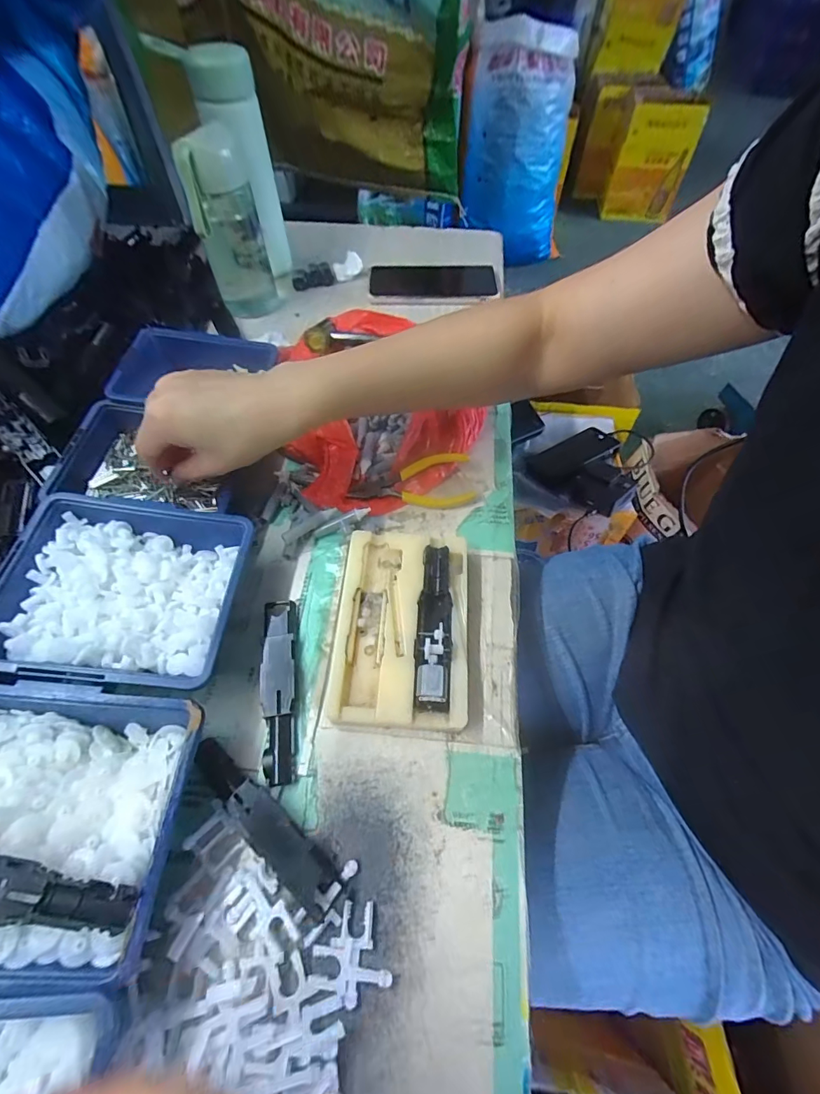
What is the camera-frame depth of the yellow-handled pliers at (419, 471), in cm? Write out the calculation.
Edge pixels: (391, 493), (476, 493)
Real size across the view ≈ 7.4 cm
Size in the image = 476 − 391 = 85 px
Focal length ≈ 440 px
Depth = focal length × real size / size in the image = 440 × 7.4 / 85 = 38.3 cm
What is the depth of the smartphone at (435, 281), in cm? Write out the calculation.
Edge pixels: (368, 284), (498, 284)
Real size across the view ≈ 16.3 cm
Size in the image = 498 − 368 = 130 px
Depth = focal length × real size / size in the image = 440 × 16.3 / 130 = 55.2 cm
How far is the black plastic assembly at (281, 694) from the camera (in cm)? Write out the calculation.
Edge pixels: (278, 602), (277, 787)
Real size across the view ≈ 12.3 cm
Size in the image = √((278 − 277)² + (787 − 602)²) = 185 px
Depth = focal length × real size / size in the image = 440 × 12.3 / 185 = 29.3 cm
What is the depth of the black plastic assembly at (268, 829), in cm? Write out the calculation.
Edge pixels: (198, 745), (333, 902)
Real size across the view ≈ 11.9 cm
Size in the image = √((333 − 198)² + (902 − 745)²) = 207 px
Depth = focal length × real size / size in the image = 440 × 11.9 / 207 = 25.3 cm
